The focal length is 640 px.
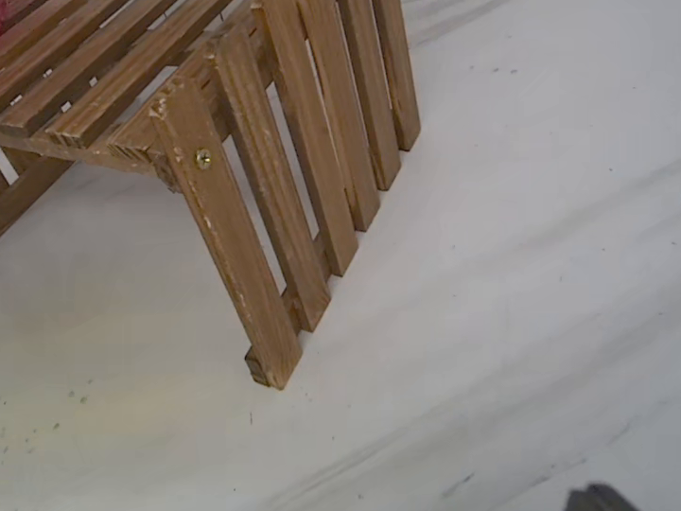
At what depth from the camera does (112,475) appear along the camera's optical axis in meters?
0.331

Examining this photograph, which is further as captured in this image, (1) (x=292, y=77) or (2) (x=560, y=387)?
(2) (x=560, y=387)

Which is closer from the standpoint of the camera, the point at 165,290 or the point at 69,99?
the point at 69,99

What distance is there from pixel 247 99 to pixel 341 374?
146 millimetres

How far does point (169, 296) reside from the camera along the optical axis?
405mm

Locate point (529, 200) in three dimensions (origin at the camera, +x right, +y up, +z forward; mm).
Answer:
(109, 34, 397)

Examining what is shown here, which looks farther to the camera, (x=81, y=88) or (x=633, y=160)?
(x=633, y=160)

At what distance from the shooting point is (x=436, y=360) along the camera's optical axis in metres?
0.339

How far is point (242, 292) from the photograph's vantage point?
0.293 metres

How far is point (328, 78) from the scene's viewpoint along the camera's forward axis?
324 mm

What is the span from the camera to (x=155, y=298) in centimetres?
40.6

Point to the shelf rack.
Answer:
(126, 8)

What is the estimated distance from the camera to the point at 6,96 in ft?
1.012

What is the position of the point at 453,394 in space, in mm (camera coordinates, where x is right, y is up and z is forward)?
(51, -59, 325)

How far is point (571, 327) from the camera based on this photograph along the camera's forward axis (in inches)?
13.22

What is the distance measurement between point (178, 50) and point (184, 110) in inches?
3.29

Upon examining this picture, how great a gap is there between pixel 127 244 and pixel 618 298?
1.021 ft

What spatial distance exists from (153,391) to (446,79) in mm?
309
